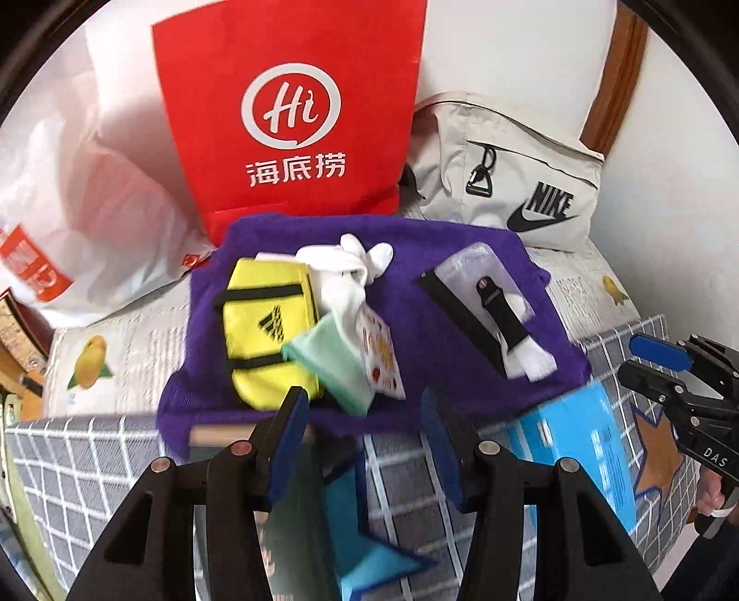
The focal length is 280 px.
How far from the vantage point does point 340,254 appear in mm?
226

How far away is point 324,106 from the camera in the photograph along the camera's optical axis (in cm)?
19.1

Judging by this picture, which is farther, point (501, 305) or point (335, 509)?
point (501, 305)

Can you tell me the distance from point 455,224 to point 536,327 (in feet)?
0.478

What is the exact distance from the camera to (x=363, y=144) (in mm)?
232

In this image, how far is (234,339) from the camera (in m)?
0.179

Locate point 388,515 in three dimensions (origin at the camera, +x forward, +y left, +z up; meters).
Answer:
(0.172, -0.017, -0.142)

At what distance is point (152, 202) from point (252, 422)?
0.236 m

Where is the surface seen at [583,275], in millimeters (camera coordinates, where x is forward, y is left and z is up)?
(342, -341, 72)

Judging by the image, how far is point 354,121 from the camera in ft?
0.690

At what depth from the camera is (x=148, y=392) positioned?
200 millimetres

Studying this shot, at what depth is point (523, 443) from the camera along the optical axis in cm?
18.9

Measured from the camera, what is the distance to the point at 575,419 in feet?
0.529

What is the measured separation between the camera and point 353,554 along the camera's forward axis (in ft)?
0.506

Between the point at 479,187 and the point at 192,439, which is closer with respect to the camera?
the point at 192,439

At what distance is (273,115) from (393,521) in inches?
13.29

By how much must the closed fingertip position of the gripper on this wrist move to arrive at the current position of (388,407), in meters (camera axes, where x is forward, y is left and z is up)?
(0.075, -0.018, -0.030)

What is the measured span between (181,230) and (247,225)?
0.083 metres

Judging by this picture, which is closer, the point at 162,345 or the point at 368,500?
the point at 368,500

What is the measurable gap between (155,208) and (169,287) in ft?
0.303

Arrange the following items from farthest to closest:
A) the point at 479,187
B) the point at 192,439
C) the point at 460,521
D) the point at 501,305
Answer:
the point at 479,187 → the point at 501,305 → the point at 460,521 → the point at 192,439

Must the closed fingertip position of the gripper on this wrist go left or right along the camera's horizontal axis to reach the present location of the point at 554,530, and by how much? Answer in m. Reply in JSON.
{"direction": "right", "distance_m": 0.049}

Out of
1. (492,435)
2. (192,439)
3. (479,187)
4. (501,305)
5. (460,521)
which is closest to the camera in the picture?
(192,439)

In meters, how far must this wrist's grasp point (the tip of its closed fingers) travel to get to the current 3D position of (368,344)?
0.067

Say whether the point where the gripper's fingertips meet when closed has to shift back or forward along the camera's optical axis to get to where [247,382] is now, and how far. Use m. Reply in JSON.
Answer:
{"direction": "forward", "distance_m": 0.045}

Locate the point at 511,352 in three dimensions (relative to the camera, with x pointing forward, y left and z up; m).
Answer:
(0.236, -0.135, -0.029)

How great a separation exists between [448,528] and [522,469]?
0.500 ft
